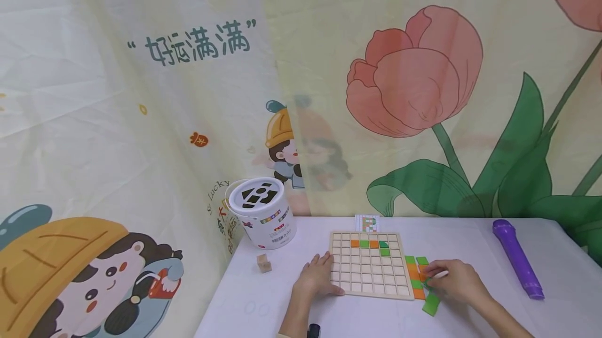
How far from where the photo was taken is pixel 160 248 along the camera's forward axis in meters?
0.514

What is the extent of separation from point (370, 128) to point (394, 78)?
141mm

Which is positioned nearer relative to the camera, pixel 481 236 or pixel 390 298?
pixel 390 298

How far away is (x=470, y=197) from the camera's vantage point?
69.4 centimetres

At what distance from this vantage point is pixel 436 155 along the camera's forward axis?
623 mm

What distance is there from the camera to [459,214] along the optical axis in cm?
75.4

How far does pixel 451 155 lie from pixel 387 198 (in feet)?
0.773

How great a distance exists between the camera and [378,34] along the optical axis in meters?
0.462

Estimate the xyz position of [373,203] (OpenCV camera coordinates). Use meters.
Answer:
(0.248, 0.133, 0.767)

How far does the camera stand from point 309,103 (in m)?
0.581

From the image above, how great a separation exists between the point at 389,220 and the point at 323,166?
326mm

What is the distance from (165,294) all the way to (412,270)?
2.072 feet

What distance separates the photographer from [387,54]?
48.3 cm

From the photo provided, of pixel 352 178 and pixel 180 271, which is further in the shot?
pixel 352 178

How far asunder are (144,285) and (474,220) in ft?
3.050

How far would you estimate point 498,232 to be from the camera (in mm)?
642

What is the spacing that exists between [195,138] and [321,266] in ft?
1.917

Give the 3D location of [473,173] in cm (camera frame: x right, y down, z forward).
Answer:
(49.6, 1.3, 64.1)

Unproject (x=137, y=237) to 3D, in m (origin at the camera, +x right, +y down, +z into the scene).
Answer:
(-0.348, 0.161, 0.468)

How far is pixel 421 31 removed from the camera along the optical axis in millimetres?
451

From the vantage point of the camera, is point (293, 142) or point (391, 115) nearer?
point (391, 115)
